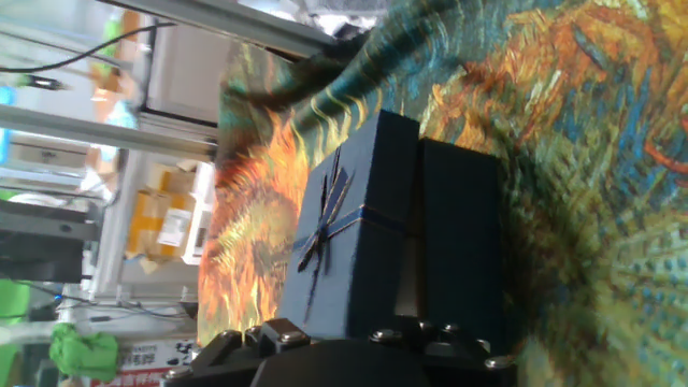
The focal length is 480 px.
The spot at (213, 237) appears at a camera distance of 806 mm.
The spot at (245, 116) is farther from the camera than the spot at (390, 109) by 216 mm.
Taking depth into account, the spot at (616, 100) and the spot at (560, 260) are 108 mm apart.
